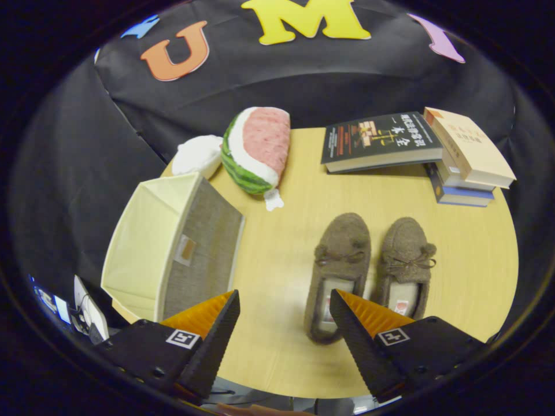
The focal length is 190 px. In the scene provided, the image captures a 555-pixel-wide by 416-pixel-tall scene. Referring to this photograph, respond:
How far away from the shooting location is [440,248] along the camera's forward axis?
234mm

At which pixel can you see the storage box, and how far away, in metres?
[174,248], 0.211 metres

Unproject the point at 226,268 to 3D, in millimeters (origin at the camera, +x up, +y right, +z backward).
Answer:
(-128, -96, -323)

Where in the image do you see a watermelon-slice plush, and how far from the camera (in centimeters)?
[257, 148], 36.1 centimeters

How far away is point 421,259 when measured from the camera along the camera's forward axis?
183mm

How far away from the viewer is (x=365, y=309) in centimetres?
9.5

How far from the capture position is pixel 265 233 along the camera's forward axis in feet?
1.205

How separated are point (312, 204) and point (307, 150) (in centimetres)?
20.3

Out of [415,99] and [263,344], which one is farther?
[415,99]

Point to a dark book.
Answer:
[380, 141]

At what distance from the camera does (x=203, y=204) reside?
274 millimetres

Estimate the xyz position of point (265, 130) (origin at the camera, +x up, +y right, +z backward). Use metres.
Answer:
(0.200, -0.030, -0.389)

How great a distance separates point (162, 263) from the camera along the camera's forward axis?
0.361 m

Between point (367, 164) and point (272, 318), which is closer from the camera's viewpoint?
point (272, 318)

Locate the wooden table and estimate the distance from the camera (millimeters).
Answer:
[273,266], 319 millimeters

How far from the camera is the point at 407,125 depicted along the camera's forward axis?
0.306 metres

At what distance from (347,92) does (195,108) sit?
0.598m

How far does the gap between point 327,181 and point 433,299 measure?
1.179 ft

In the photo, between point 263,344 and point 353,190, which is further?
point 353,190

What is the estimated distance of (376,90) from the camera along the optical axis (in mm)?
431

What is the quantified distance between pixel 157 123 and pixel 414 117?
3.413ft
